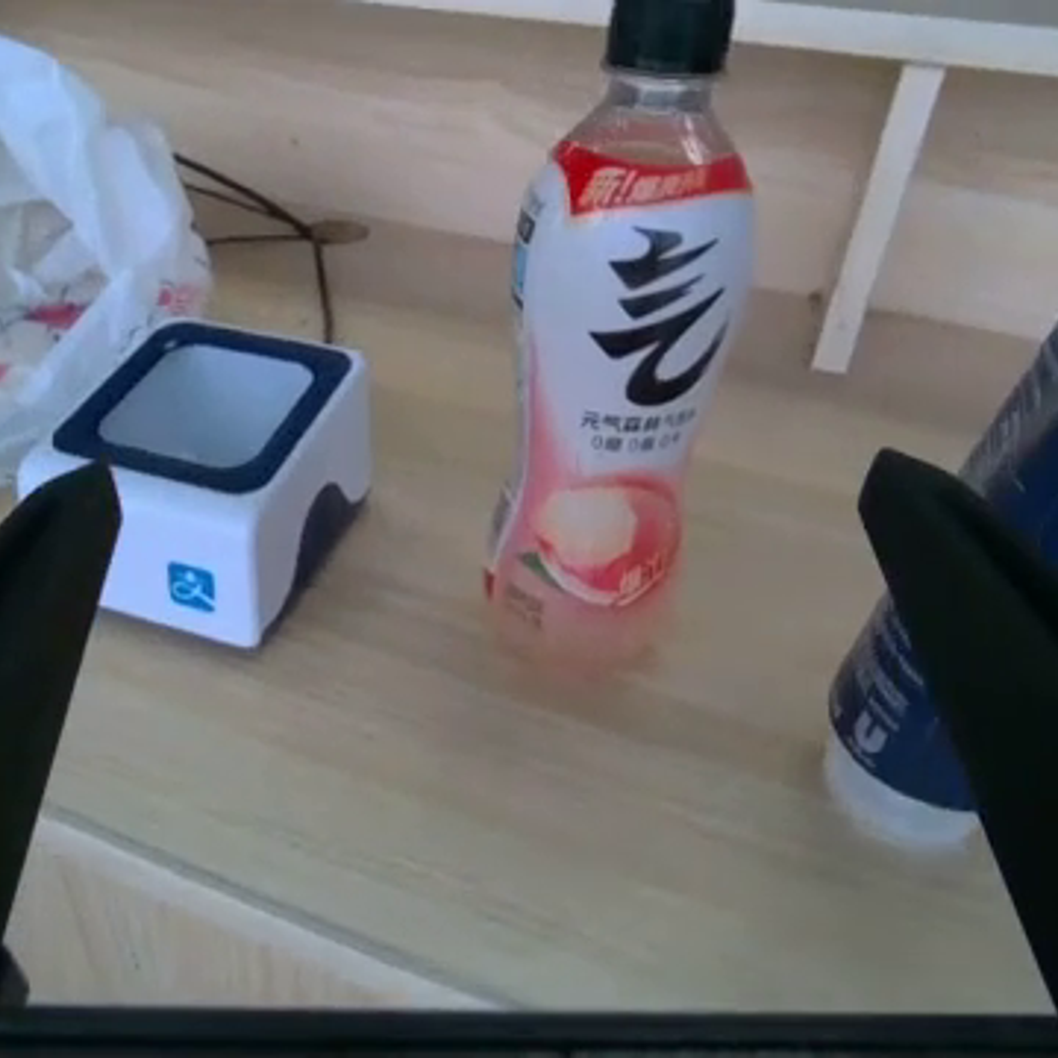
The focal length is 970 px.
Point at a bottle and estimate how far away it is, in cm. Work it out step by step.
Position in the image: (621, 383)
Opposite edges: (514, 299), (739, 319)
Apparent size = √((739 − 514)² + (319 − 299)²) = 226 px
Physical size ≈ 6.0 cm
Depth = focal length × physical size / apparent size = 970 × 6.0 / 226 = 25.8 cm
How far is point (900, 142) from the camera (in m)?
0.451
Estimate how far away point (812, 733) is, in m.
0.318
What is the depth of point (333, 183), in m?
0.687
